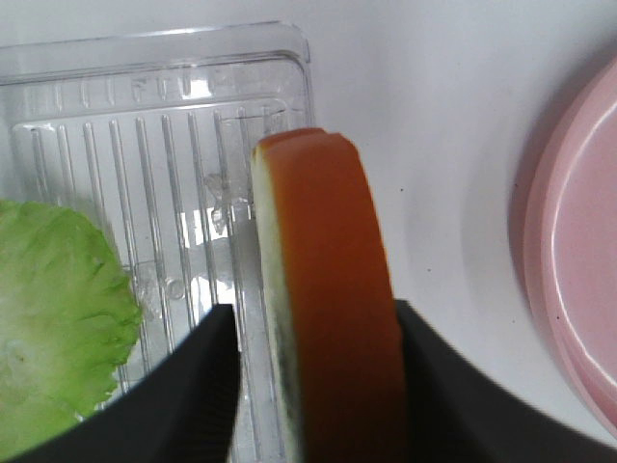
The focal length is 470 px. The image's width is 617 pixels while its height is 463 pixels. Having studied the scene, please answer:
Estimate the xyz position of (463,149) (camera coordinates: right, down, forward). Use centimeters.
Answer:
(7.2, -2.8, 21.9)

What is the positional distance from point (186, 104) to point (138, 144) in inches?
1.07

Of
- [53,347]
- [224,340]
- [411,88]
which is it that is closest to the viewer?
[224,340]

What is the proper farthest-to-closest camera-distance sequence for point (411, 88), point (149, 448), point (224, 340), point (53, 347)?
1. point (411, 88)
2. point (53, 347)
3. point (224, 340)
4. point (149, 448)

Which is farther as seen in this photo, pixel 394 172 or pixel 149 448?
pixel 394 172

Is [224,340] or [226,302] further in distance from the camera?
[226,302]

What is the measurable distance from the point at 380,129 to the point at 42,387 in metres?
0.177

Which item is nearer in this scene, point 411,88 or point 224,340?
point 224,340

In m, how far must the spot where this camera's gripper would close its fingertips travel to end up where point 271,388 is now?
0.111

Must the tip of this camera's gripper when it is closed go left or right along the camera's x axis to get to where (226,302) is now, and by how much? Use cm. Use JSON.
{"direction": "left", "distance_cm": 3.6}

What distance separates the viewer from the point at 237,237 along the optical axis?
214 mm

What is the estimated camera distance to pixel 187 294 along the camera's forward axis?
0.700 feet

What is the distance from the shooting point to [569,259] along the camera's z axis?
0.716ft

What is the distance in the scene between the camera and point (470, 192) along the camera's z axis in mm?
221

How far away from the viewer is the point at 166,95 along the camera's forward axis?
0.675 feet

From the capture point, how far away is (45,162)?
206 mm

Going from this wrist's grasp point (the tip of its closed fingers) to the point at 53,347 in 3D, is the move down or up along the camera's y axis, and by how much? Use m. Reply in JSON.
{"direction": "down", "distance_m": 0.023}

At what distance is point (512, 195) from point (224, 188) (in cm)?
13.3

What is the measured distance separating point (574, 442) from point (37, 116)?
0.216m

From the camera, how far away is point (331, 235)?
0.084 m

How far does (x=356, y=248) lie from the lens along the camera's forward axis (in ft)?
0.274

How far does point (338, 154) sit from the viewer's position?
0.304 ft

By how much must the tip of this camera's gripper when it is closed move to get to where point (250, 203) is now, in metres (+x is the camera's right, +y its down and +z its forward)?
(-0.025, -0.035, 0.092)

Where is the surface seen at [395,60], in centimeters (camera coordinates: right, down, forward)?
(4.0, -6.7, 21.5)

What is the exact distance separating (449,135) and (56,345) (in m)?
0.190

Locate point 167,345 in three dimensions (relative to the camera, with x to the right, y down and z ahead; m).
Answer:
(-0.062, 0.061, 0.214)

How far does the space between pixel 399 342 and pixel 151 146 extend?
0.519 ft
